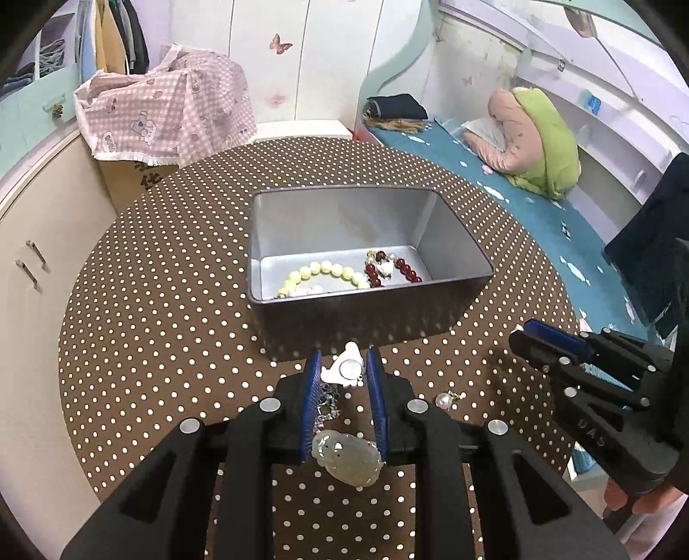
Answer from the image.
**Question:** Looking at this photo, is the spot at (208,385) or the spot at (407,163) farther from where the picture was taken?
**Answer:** the spot at (407,163)

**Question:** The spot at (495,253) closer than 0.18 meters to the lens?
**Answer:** no

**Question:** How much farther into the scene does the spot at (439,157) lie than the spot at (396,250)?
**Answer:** around 0.90 meters

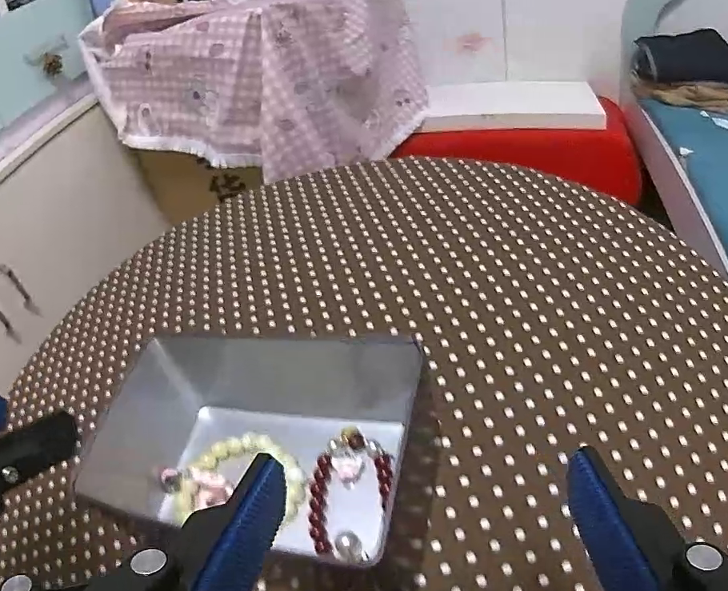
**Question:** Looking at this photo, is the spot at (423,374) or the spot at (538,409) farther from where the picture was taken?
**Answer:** the spot at (538,409)

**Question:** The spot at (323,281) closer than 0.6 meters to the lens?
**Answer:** yes

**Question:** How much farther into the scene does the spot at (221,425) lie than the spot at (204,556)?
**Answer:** around 0.20 meters

